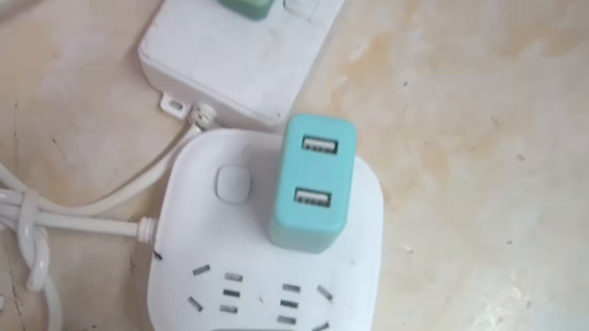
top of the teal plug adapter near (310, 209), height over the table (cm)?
7.6 cm
